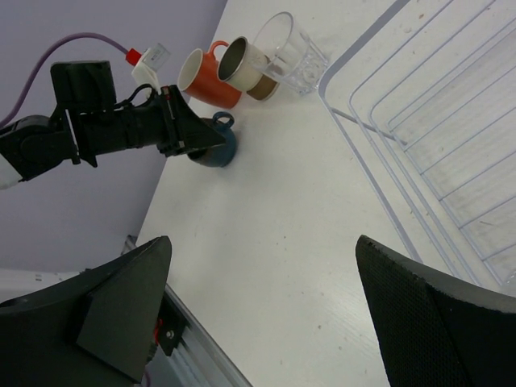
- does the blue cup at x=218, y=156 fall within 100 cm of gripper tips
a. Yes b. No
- a
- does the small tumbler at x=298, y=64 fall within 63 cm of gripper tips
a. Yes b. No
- a
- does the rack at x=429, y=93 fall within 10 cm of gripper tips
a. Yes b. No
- b
